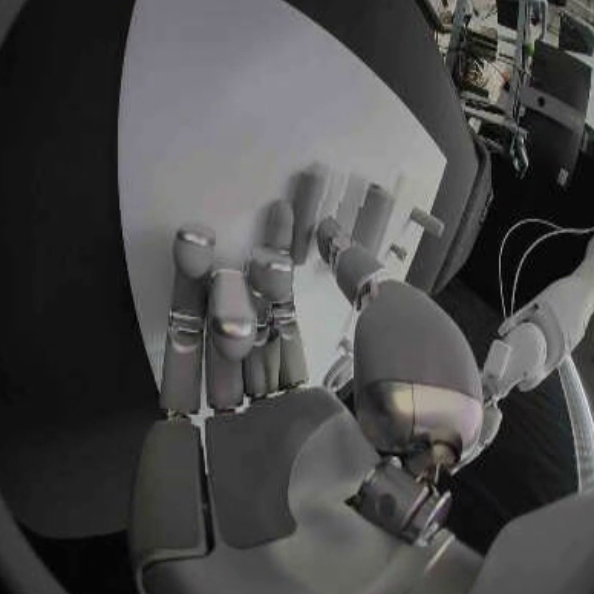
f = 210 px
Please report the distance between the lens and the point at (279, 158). Estimated at 4.1 in.
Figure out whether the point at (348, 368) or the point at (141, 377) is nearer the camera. The point at (141, 377) is nearer.
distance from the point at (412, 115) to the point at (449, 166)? They're about 7.9 in apart.
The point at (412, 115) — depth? That's 5.8 in.
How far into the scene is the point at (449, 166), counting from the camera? Estimated at 10.5 in.
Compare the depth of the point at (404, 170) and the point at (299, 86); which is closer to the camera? Pretty sure it's the point at (299, 86).
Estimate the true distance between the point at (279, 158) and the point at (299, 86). Somewhere around 1.4 in.
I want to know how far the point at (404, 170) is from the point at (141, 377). Roughly 11.0 in in a straight line.
